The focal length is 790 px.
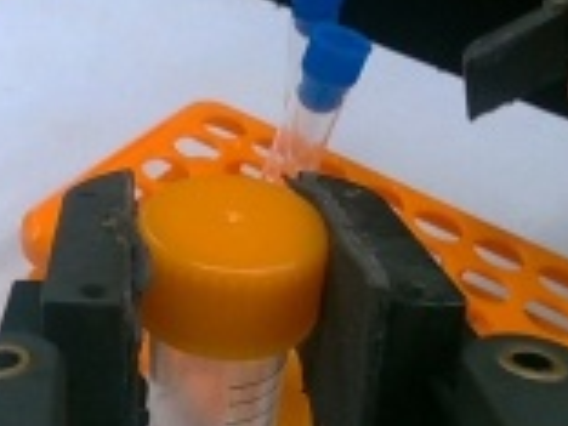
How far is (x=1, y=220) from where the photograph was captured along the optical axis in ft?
1.03

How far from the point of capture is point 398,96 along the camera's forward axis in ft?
1.62

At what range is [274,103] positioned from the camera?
0.45 metres

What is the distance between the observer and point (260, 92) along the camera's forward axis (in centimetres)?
45.9

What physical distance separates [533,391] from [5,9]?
1.552 feet

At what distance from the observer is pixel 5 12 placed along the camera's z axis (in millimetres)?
473

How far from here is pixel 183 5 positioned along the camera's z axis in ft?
1.78

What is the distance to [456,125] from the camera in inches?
18.80

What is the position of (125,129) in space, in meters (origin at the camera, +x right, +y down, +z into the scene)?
(-0.081, -0.042, 0.394)

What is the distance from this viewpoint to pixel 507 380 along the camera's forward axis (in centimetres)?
7.1

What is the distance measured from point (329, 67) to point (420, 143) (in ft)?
0.81

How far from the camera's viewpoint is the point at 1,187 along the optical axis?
331mm

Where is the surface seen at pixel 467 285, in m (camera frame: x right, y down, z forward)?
(0.059, 0.024, 0.279)

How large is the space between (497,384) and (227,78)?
40.8 centimetres

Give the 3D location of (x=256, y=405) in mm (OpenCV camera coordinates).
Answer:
(-3, 22, 90)

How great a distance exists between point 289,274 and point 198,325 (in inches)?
0.43
